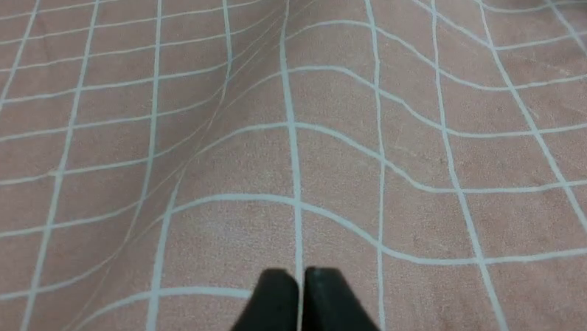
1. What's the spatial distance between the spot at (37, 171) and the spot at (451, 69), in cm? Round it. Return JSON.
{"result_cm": 24}
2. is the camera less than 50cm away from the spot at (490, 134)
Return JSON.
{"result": true}
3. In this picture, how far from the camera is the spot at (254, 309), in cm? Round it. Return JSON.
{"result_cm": 10}
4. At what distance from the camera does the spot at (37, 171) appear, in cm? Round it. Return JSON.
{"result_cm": 36}
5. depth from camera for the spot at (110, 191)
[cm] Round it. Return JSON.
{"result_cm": 34}
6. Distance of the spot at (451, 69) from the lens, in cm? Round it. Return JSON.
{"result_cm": 38}
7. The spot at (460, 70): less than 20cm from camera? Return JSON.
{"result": false}
